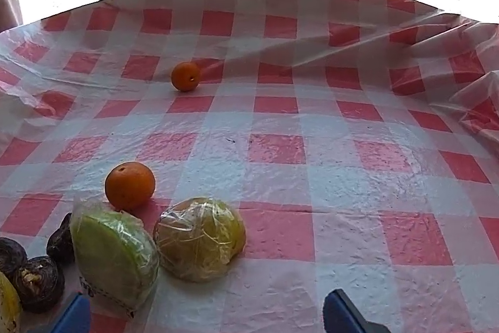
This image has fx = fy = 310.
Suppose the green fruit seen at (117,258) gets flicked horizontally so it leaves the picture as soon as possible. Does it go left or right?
left
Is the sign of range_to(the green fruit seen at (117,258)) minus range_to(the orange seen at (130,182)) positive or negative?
negative
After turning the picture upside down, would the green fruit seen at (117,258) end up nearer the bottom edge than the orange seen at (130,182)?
no
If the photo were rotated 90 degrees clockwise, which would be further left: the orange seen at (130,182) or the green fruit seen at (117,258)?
the green fruit
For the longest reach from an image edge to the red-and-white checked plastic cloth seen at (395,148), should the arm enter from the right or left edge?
left
